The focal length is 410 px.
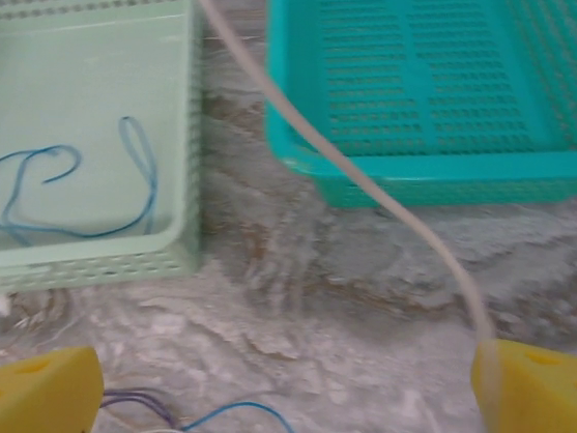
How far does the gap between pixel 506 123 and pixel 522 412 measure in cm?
33.4

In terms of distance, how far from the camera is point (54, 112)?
0.383 m

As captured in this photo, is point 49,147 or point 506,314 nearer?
point 506,314

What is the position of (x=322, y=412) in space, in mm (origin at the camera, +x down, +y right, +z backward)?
(124, 22, -256)

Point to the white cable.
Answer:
[364, 183]

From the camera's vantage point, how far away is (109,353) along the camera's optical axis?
0.279 m

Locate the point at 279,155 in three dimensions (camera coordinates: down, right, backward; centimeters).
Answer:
(-3.3, -0.5, -22.2)

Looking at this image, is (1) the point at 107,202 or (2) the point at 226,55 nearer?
(1) the point at 107,202

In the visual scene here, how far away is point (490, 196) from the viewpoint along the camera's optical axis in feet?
0.962

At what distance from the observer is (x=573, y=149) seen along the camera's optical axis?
319 mm

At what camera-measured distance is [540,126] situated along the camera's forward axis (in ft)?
1.142

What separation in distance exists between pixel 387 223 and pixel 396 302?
63 millimetres

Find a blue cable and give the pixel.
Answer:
(65, 175)

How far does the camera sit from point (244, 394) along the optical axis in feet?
0.864

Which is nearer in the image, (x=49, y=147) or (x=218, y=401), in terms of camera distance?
(x=218, y=401)

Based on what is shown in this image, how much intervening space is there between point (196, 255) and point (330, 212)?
0.359ft

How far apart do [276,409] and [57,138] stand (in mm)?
304

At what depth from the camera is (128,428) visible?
0.256 metres

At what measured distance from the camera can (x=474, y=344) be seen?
27.2cm
